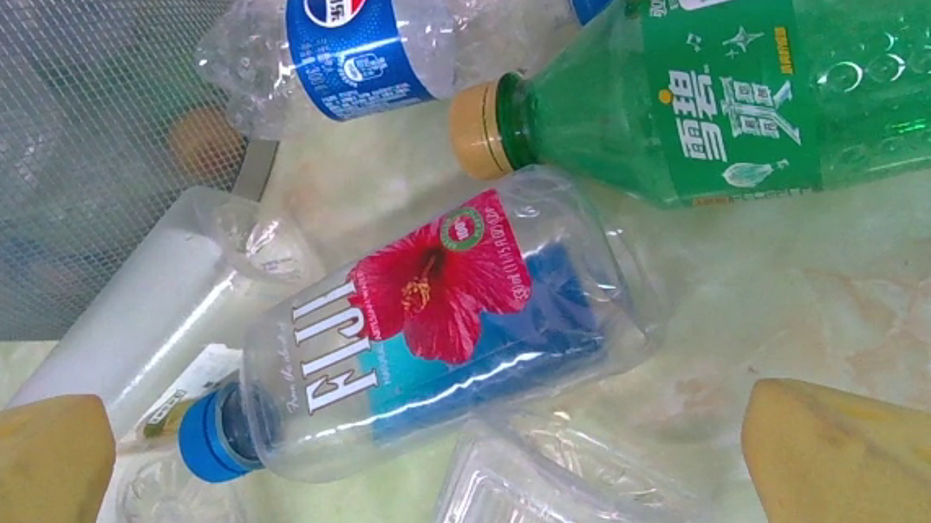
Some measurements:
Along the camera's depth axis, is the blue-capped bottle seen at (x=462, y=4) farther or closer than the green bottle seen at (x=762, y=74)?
farther

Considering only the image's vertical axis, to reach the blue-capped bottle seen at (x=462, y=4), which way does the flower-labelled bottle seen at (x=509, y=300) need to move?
up

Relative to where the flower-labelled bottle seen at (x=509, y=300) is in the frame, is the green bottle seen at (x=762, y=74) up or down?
up

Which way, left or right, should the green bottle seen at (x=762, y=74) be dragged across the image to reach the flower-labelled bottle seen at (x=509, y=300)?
left

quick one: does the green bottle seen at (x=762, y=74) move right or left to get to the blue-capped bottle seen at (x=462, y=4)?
left

